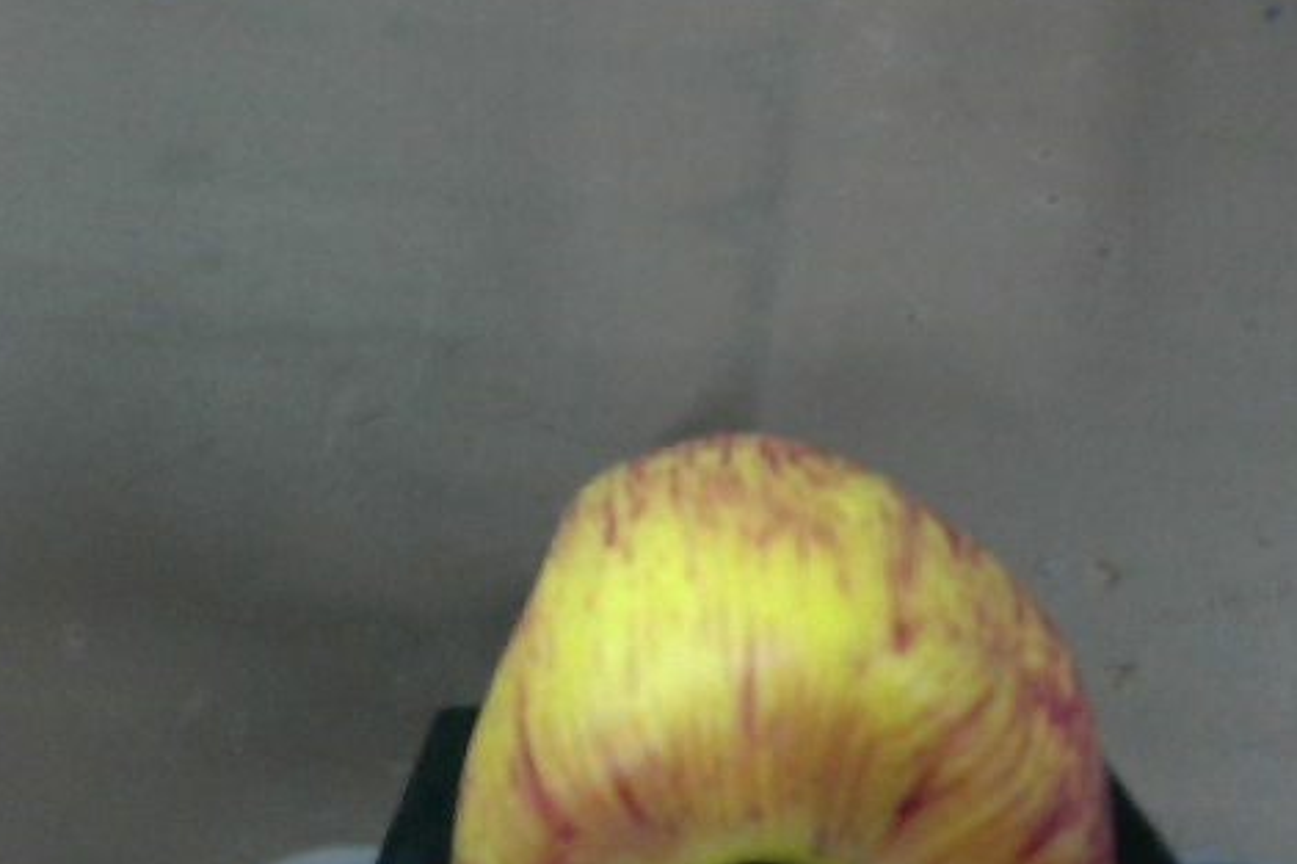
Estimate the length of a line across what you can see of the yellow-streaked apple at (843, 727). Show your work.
Physical size: about 5.8 cm
Opposite edges: (476, 727), (1094, 727)
Size in pixels = 1094 - 476 = 618 px
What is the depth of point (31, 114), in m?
0.166
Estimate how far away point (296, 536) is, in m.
0.171
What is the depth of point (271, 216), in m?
0.167
